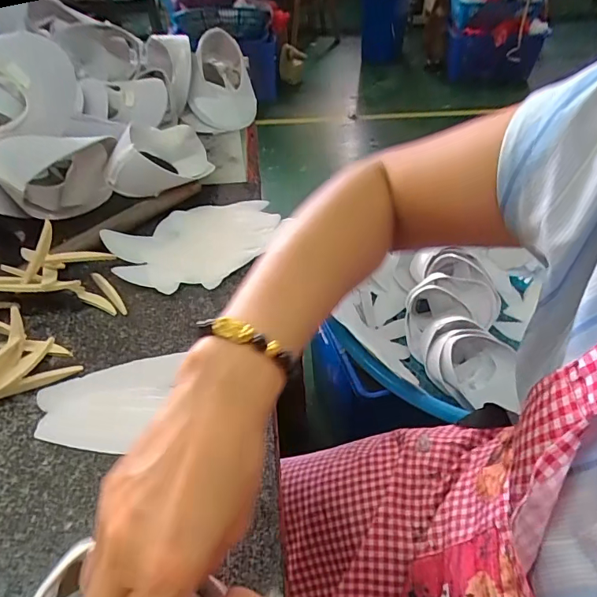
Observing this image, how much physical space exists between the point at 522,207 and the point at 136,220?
1.375 ft

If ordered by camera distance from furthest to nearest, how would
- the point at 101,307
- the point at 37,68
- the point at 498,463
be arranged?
the point at 37,68 > the point at 101,307 > the point at 498,463

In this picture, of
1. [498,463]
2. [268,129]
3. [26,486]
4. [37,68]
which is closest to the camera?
[26,486]

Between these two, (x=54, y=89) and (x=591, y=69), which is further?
(x=54, y=89)

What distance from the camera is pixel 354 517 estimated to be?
438mm

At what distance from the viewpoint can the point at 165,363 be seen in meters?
0.39

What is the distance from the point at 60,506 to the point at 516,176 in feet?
1.18

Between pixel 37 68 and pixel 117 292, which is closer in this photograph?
pixel 117 292

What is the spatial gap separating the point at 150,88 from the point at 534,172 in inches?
23.40

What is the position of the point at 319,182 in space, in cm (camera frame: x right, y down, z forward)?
(10.1, -56.2, 215.6)

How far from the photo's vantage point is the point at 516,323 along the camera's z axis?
0.81m

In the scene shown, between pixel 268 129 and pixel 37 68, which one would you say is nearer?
pixel 37 68

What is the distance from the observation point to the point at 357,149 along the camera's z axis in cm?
231.8

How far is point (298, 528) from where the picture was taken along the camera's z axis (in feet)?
1.55

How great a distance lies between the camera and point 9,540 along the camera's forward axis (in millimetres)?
293

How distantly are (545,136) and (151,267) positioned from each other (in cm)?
36.8

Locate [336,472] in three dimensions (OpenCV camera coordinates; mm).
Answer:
(41, 187, 479)

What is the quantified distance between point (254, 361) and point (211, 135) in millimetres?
571

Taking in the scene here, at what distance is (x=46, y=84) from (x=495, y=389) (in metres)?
0.71

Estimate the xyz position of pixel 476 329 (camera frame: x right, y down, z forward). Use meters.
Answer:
(0.273, 0.048, 0.682)

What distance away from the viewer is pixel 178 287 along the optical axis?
0.45m

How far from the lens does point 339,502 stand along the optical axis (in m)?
0.46

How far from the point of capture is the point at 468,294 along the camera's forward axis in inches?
29.09
